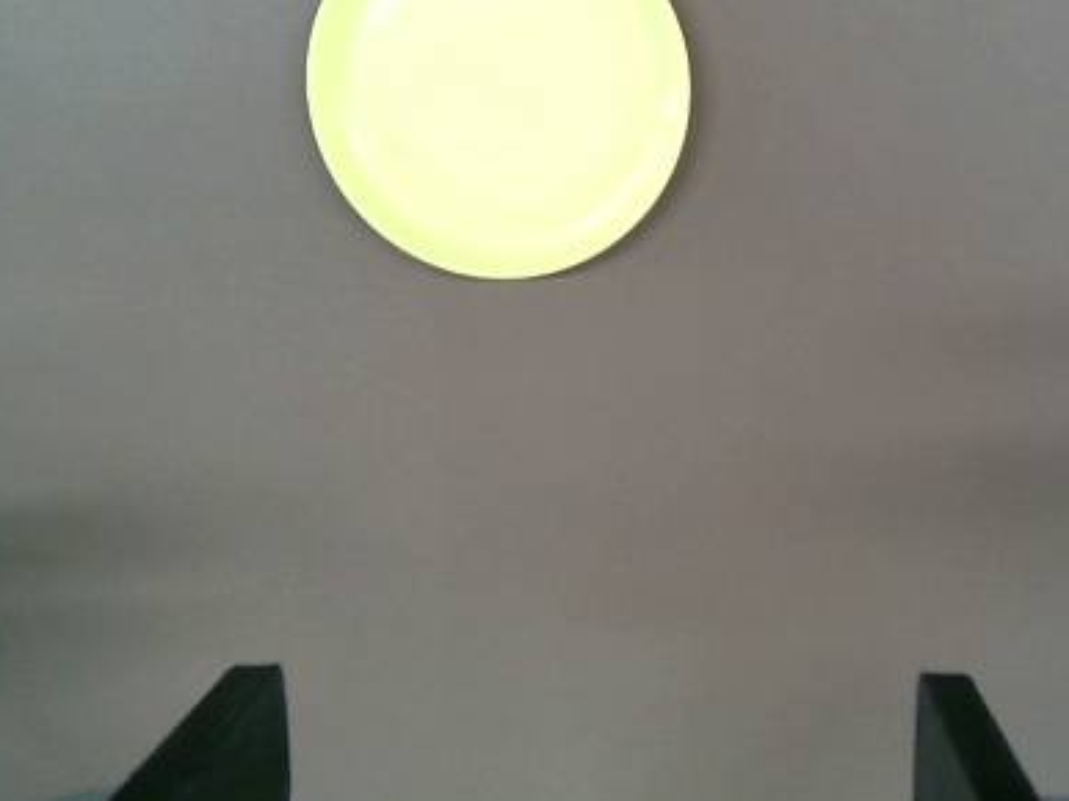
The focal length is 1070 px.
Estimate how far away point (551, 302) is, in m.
0.560
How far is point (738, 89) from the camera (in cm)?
53.8
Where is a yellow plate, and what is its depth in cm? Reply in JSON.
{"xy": [504, 84], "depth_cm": 53.1}
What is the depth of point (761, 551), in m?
0.592
